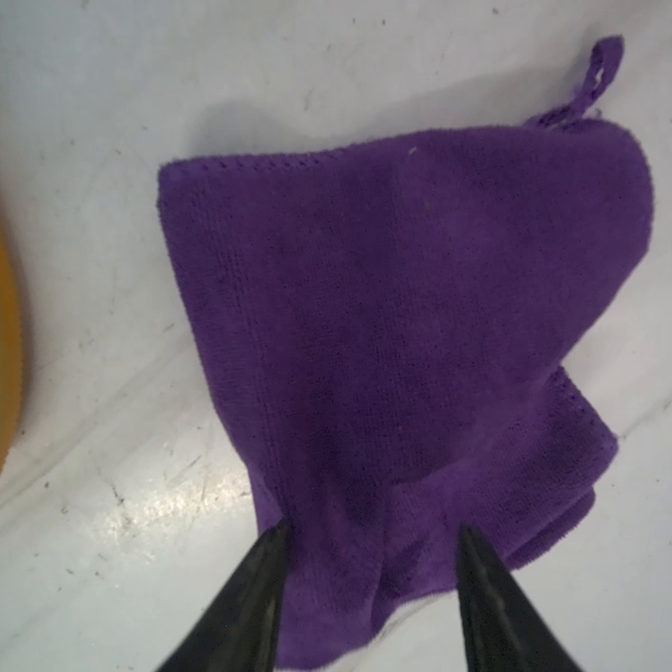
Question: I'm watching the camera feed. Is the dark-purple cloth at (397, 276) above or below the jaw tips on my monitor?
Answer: Above.

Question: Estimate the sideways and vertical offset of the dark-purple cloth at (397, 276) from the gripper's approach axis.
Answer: 0.006 m right, 0.058 m up.

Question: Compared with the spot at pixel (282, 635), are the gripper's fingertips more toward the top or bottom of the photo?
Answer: Top.

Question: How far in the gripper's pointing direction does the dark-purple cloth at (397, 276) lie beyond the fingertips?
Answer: About 0.029 m.

